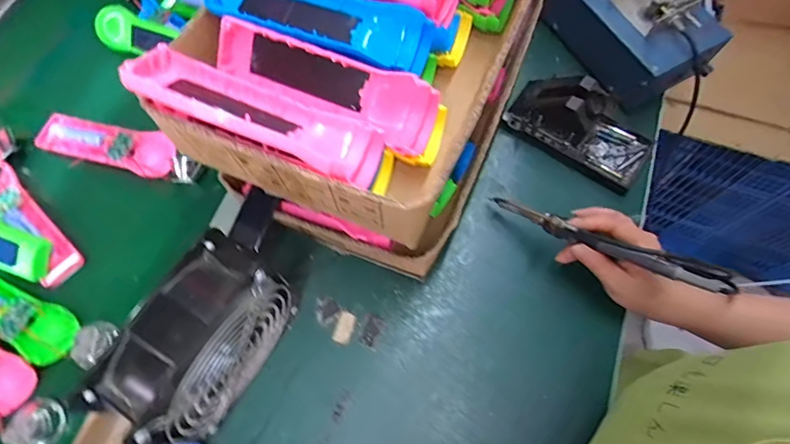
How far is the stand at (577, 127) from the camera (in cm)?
49.2
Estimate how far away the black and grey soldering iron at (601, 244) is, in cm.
41.0
